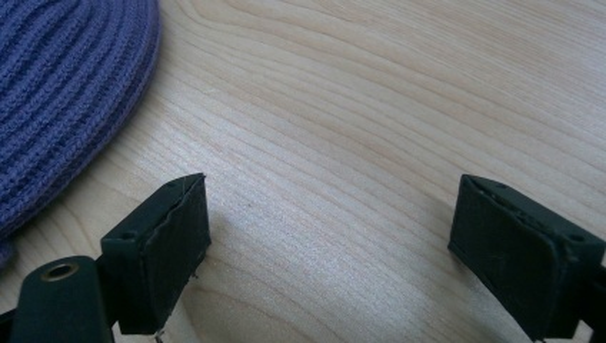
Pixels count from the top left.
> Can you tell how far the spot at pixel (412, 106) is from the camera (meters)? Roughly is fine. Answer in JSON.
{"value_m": 0.12}
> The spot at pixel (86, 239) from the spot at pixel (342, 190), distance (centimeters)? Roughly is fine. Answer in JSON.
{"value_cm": 9}
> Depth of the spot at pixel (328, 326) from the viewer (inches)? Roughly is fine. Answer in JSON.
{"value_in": 4}
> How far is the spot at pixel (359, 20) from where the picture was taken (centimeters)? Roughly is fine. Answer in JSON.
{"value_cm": 15}
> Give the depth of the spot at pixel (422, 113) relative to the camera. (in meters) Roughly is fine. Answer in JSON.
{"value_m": 0.12}
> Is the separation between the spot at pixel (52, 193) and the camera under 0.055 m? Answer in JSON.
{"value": false}
